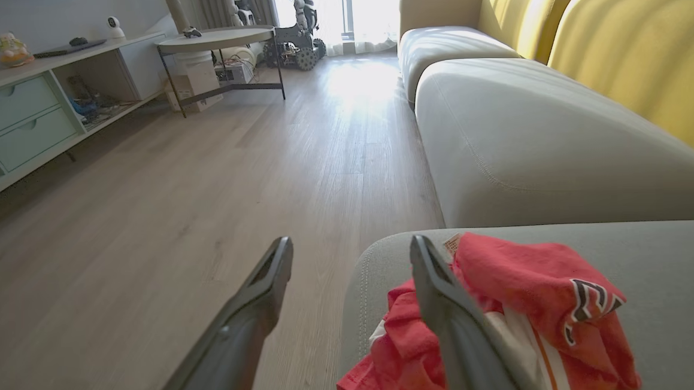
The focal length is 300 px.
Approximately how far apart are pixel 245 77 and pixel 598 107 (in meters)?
2.493

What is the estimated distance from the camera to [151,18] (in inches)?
94.71

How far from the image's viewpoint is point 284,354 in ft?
2.235

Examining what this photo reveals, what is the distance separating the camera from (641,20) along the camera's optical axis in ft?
2.761

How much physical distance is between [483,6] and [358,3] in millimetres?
1524

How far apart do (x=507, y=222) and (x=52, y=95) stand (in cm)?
197.5

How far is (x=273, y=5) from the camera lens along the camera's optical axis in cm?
305.8

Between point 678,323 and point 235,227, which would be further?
point 235,227

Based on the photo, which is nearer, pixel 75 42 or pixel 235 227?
pixel 235 227

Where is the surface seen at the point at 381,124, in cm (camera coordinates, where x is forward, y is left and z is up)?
(168.4, -19.6, 39.7)

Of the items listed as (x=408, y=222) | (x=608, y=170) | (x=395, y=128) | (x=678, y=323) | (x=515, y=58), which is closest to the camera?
(x=678, y=323)

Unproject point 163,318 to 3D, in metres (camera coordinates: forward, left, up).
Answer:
(0.785, 0.487, -0.330)

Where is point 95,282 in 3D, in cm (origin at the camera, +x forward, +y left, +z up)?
(91.2, 78.4, -27.4)

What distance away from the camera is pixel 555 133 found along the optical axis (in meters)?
0.673

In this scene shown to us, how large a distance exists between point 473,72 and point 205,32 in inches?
81.90

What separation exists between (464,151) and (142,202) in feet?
4.193

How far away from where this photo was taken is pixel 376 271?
0.433 metres

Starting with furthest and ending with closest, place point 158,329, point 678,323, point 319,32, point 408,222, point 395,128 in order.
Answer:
1. point 319,32
2. point 395,128
3. point 408,222
4. point 158,329
5. point 678,323

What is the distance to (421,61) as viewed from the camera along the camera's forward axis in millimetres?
1520

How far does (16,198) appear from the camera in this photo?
138.7 centimetres

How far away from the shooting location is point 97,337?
0.757 meters

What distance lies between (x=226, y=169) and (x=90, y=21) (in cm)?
158.7

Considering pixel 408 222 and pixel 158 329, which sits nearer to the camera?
pixel 158 329
